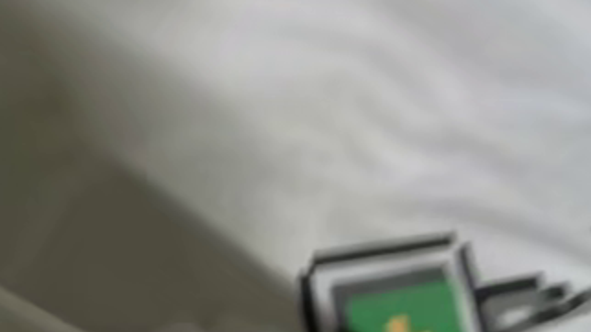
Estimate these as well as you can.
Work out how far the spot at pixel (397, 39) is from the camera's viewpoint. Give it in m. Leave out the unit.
0.269
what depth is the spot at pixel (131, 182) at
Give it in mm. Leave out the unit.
217
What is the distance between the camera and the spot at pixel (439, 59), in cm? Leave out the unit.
27.6
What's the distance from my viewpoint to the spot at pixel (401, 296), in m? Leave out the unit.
0.240
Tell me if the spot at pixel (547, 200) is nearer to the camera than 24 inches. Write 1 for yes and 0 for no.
1
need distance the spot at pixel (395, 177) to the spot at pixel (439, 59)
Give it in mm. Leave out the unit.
62
